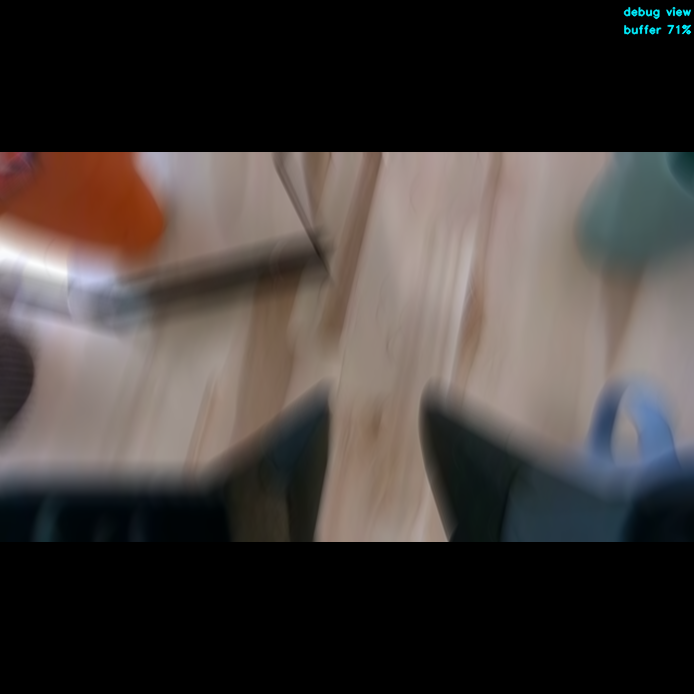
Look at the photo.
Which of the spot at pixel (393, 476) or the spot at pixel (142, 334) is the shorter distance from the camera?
The spot at pixel (393, 476)
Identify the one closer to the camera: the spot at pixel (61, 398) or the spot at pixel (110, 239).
The spot at pixel (110, 239)
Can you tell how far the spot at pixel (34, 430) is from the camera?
29.9 centimetres
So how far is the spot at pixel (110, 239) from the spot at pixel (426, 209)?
23.2 centimetres
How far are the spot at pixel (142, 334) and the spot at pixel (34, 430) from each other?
12.4 centimetres
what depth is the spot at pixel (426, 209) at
28.8 centimetres
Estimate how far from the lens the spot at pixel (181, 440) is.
28.0 centimetres
